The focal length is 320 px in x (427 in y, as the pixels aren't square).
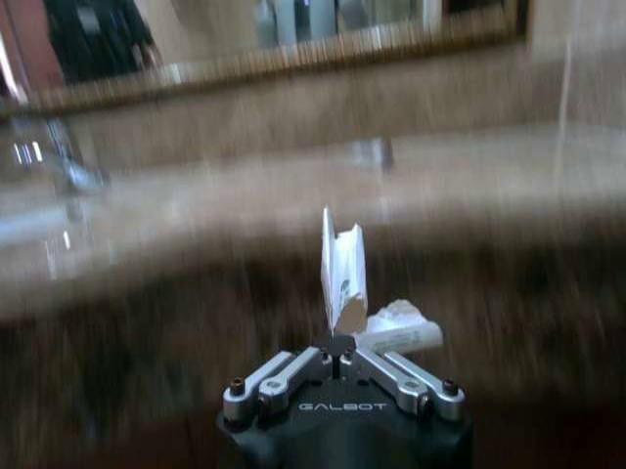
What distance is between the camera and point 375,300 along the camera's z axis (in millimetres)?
346

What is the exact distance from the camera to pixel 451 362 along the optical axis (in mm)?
341

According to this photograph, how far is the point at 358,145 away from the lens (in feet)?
2.221

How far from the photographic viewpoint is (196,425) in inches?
17.97
